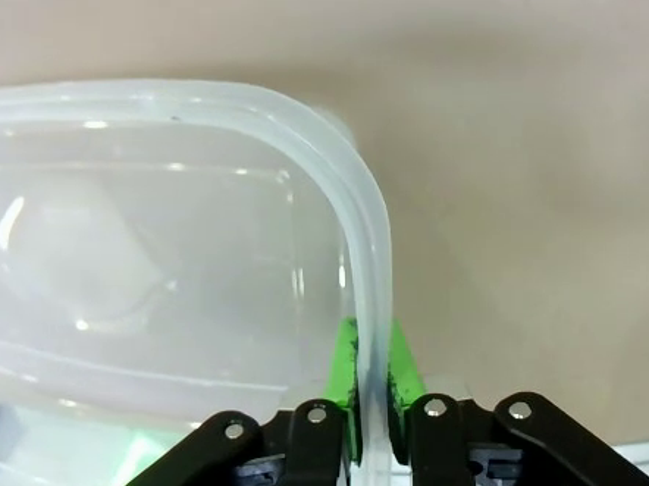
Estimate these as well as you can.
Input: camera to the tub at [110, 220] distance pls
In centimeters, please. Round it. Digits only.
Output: 24
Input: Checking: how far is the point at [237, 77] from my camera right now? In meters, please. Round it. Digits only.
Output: 0.20
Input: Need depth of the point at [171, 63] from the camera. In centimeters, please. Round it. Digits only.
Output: 20
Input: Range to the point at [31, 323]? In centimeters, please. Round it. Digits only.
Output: 28
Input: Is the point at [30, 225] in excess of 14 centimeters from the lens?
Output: yes
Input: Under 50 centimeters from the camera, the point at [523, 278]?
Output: yes
